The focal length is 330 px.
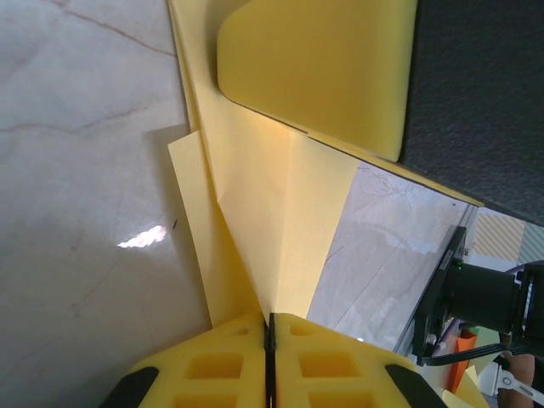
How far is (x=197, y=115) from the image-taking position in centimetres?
7.0

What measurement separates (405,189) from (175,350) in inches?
7.06

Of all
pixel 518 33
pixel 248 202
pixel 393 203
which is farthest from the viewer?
pixel 393 203

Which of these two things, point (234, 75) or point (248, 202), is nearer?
point (234, 75)

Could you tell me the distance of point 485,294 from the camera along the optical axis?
13.08 inches

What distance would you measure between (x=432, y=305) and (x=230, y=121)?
0.997 ft

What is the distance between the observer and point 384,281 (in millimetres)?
203

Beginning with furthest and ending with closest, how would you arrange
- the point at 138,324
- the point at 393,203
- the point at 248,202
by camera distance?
the point at 393,203, the point at 248,202, the point at 138,324

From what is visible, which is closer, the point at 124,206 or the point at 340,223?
the point at 124,206

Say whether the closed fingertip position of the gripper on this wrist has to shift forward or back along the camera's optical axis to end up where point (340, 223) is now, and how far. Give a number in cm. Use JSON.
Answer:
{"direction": "forward", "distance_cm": 4.5}

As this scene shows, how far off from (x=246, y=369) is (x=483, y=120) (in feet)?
0.188

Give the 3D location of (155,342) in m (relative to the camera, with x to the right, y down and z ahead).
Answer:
(-0.024, 0.030, 0.071)

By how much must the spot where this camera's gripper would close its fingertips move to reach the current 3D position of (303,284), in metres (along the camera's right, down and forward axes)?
(0.012, -0.007, 0.028)

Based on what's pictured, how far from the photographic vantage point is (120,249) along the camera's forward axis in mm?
61

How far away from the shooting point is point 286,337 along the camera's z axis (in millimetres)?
73

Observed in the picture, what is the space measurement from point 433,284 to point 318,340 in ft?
1.005

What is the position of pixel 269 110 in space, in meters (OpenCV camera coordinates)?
(0.000, -0.018, 0.062)

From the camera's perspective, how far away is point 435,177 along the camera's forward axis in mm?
52

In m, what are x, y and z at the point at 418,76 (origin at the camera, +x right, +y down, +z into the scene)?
(0.022, -0.018, 0.047)

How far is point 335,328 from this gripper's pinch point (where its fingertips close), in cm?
7.0

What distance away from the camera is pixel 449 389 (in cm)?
67.4

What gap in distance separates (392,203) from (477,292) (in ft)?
0.734

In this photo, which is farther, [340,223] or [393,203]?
[393,203]

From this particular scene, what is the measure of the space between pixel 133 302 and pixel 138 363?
0.012m

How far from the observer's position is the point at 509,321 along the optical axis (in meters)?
0.319

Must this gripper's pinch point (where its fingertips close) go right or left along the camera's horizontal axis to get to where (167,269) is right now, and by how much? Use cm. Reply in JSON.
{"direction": "left", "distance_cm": 2.2}

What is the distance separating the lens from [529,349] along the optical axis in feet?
0.992
